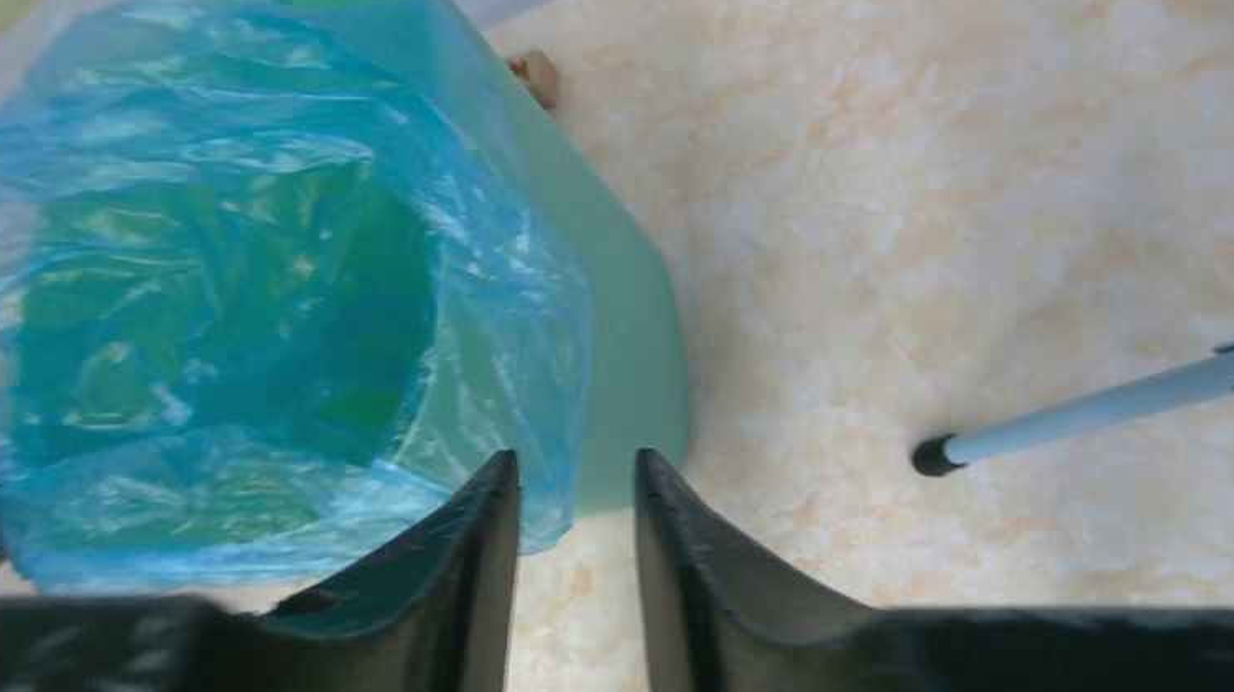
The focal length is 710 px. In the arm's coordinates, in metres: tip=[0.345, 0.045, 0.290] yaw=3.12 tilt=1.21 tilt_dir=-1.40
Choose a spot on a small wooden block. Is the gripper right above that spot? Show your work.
Small wooden block: pixel (540, 73)
Spot straight below the gripper: (810, 535)
Error right in the image ≈ -0.153 m
Error up in the image ≈ 0.319 m
Image right, in the arm's axes = (cos(yaw), sin(yaw)) = (cos(3.12), sin(3.12)) = (-1.000, 0.022)
Image up, in the arm's axes = (-sin(yaw), cos(yaw)) = (-0.022, -1.000)
Move = error right · image right + error up · image up = -0.153 · (-1.000, 0.022) + 0.319 · (-0.022, -1.000) = (0.146, -0.322) m
Goal = tip + move = (0.345, 0.045) + (0.146, -0.322) = (0.491, -0.277) m
Length of the move = √(0.146² + (-0.322)²) = 0.354 m
Lined up (within 0.02 m)? 0.354 ≥ 0.02, so no
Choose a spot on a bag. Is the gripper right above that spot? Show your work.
Bag: pixel (244, 301)
Spot straight below the gripper: (810, 535)
Error right in the image ≈ -0.163 m
Error up in the image ≈ 0.077 m
Image right, in the arm's axes = (cos(yaw), sin(yaw)) = (cos(3.12), sin(3.12)) = (-1.000, 0.022)
Image up, in the arm's axes = (-sin(yaw), cos(yaw)) = (-0.022, -1.000)
Move = error right · image right + error up · image up = -0.163 · (-1.000, 0.022) + 0.077 · (-0.022, -1.000) = (0.161, -0.081) m
Goal = tip + move = (0.345, 0.045) + (0.161, -0.081) = (0.506, -0.036) m
Length of the move = √(0.161² + (-0.081)²) = 0.180 m
Lined up (within 0.02 m)? 0.180 ≥ 0.02, so no
